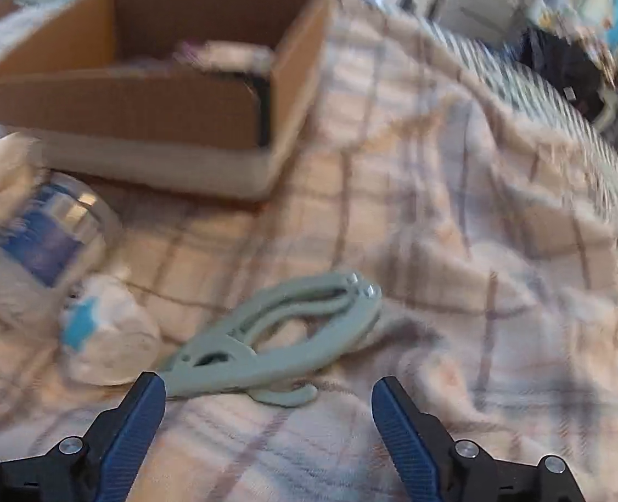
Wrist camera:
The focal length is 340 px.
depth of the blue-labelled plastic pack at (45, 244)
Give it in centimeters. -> 13.9 centimetres
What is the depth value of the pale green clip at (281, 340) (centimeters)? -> 15.8 centimetres
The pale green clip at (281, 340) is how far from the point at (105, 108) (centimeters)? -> 15.1 centimetres
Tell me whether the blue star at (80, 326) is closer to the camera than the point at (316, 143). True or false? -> True
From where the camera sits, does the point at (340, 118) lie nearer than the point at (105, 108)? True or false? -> False
